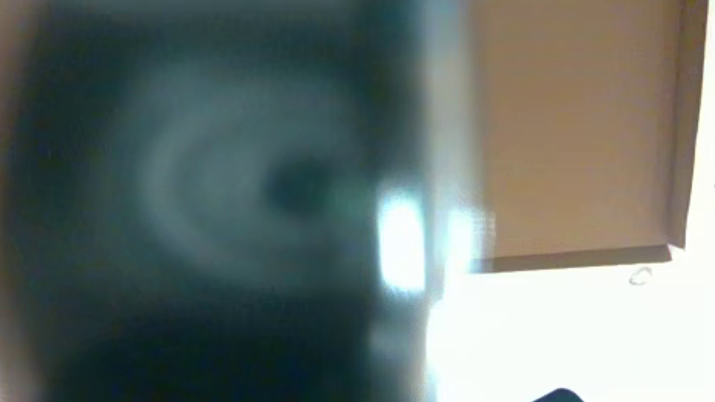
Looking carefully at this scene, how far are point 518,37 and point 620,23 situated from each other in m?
0.160

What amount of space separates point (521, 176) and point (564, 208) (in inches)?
4.22

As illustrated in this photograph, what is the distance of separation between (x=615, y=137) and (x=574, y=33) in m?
0.200

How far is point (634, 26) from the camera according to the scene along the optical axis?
2.760 feet

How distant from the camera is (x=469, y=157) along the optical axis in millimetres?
907

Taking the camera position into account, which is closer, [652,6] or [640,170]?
[652,6]

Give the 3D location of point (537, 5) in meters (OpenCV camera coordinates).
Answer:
(0.287, -0.315, 0.827)

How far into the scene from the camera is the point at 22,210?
27.0cm

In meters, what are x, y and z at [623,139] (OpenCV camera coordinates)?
(0.458, -0.107, 0.908)

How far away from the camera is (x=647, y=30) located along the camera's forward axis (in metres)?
0.843

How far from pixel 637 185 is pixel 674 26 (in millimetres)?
270

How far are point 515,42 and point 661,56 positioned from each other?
23.9cm

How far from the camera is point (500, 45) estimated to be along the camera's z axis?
84.5 cm

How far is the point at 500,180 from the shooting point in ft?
3.042

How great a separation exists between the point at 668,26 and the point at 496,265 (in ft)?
1.598

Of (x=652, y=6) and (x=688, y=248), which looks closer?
(x=652, y=6)

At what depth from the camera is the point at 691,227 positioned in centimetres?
95.0

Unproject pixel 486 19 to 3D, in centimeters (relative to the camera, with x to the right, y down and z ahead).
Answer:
(20.7, -29.6, 83.0)

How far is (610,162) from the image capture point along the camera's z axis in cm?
92.3

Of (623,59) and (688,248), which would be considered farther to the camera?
(688,248)

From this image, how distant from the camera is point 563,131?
2.952 ft
